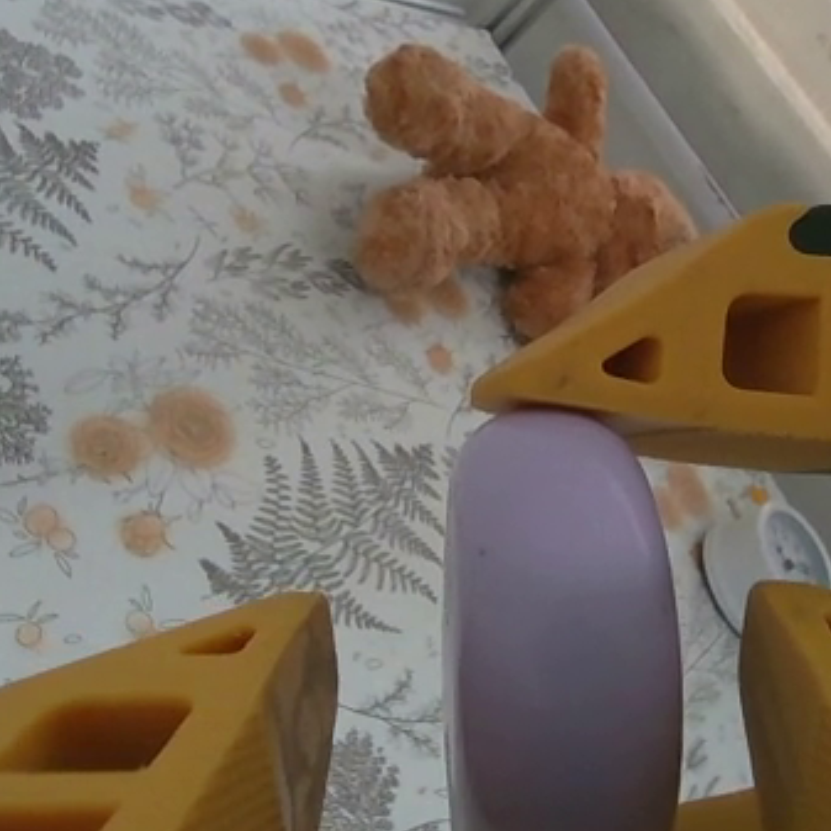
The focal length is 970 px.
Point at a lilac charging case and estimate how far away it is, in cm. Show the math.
Location: (560, 612)
Opposite edges: (445, 637), (676, 637)
Size in the image = 676 - 445 = 231 px
True size ≈ 2.0 cm
Distance from the camera = focal length · true size / size in the image = 970 · 2.0 / 231 = 8.4 cm
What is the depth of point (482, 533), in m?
0.085
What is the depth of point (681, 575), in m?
0.604
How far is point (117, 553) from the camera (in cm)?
36.8
